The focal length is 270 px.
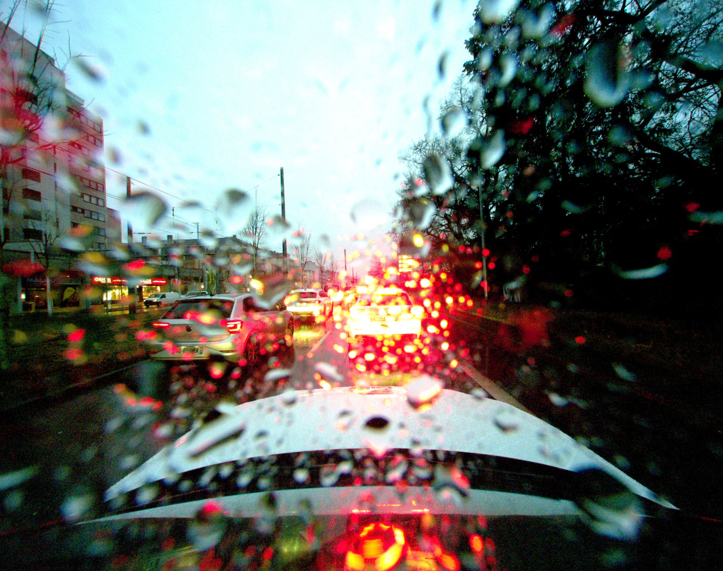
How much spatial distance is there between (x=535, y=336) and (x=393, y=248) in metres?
29.2

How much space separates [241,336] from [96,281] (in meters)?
48.3

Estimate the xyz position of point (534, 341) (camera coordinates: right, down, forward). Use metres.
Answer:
(4.13, 1.40, 6.65)

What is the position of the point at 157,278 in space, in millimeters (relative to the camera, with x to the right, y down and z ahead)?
(-37478, -857, 48503)

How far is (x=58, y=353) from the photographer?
21.3 ft

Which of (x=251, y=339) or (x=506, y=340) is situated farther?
(x=506, y=340)

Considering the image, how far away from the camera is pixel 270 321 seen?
239 inches

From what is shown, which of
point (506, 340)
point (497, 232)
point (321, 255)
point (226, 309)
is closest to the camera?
point (226, 309)

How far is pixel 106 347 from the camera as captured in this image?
6.72m

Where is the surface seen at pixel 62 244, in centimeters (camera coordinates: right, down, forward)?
(-4688, -594, 4175)

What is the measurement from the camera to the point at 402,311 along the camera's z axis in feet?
20.5

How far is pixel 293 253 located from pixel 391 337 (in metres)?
19.5

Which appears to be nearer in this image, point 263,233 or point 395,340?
point 395,340

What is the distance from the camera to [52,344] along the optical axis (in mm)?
7589

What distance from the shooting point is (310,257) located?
24882 mm

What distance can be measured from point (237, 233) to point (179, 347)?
11.0 meters

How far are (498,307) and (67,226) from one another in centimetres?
6199

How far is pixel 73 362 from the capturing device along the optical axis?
17.2 ft

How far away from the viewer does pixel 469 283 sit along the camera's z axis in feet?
55.2

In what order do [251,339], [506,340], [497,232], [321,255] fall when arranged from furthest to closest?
[321,255], [497,232], [506,340], [251,339]

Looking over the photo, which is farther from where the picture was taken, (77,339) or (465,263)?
(465,263)

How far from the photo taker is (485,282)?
39.8 ft

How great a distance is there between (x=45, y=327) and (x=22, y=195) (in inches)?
498
